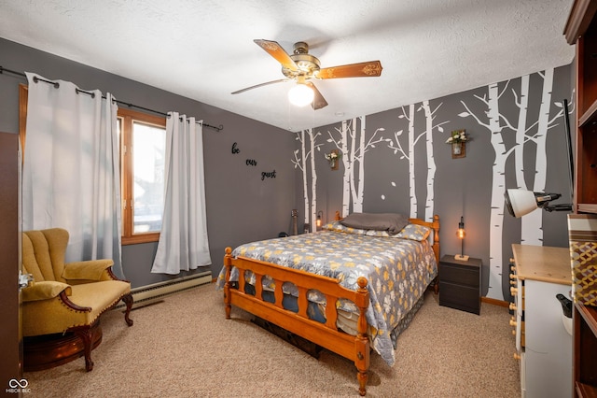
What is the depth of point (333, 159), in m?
4.48
